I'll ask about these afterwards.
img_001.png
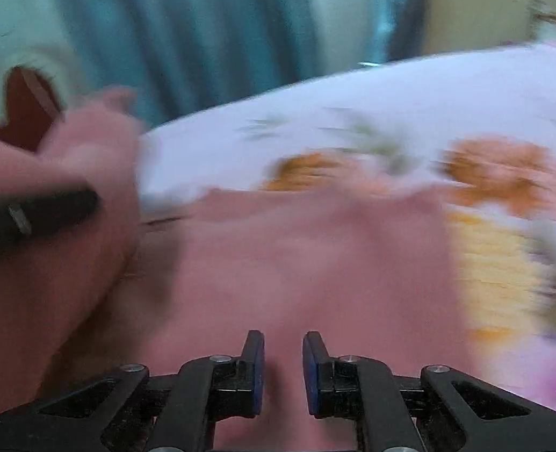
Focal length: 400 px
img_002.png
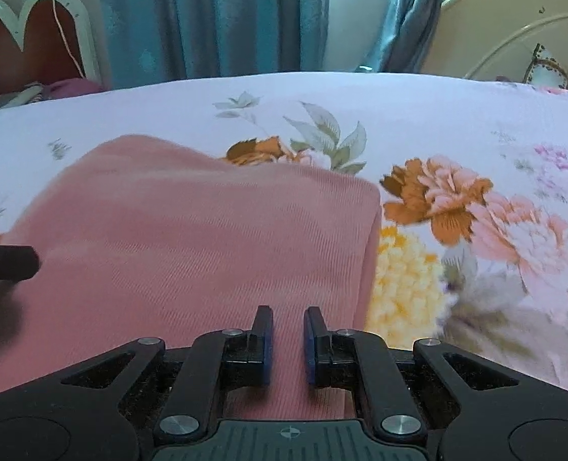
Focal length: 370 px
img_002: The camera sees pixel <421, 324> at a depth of 8.2 inches.
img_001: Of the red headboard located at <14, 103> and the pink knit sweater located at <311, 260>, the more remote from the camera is the red headboard.
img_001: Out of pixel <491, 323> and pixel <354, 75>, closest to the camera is pixel <491, 323>.
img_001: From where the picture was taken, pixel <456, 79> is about 16.9 inches away.
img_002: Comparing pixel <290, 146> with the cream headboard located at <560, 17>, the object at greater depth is the cream headboard located at <560, 17>.
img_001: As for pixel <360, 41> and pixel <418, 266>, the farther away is pixel <360, 41>.
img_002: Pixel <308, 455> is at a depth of 2.0 inches.
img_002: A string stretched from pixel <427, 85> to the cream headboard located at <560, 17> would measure 43.5 inches.
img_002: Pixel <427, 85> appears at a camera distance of 18.6 inches.
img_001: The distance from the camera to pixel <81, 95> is 54.9 inches.
